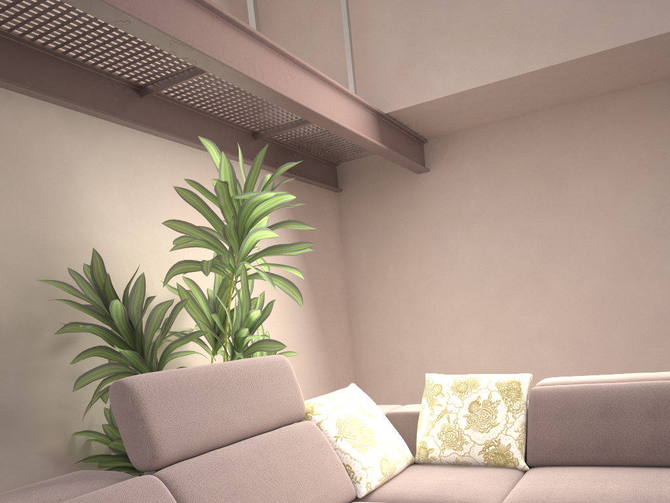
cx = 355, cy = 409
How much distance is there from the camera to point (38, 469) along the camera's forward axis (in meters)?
2.30

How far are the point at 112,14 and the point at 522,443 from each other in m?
2.06

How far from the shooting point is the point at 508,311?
13.1 feet

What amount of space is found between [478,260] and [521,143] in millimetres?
762

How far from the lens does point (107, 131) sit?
2.62 m

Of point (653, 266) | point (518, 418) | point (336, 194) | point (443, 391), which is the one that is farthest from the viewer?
point (336, 194)

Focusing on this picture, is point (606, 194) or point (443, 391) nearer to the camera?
point (443, 391)

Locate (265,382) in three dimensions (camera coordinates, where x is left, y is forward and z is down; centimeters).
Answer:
(31, 206, -9)

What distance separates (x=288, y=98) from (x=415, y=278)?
188 cm

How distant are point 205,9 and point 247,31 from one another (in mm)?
232

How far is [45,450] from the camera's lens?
2.32 meters

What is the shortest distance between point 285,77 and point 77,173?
0.99 m

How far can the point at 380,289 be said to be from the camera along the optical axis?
4406mm

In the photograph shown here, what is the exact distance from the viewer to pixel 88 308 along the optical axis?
2.15 meters

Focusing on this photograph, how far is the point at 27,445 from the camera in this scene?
7.42 ft

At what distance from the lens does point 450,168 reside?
4.02 meters

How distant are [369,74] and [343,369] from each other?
1932 millimetres

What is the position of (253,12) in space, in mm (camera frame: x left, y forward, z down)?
(414, 2417, -1620)

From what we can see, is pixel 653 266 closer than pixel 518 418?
No

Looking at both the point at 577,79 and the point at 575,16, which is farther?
the point at 577,79

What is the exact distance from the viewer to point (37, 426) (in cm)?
230

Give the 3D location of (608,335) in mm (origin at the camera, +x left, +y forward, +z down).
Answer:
(-1596, 3740, -473)

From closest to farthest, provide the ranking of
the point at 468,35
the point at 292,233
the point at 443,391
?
the point at 443,391 → the point at 468,35 → the point at 292,233
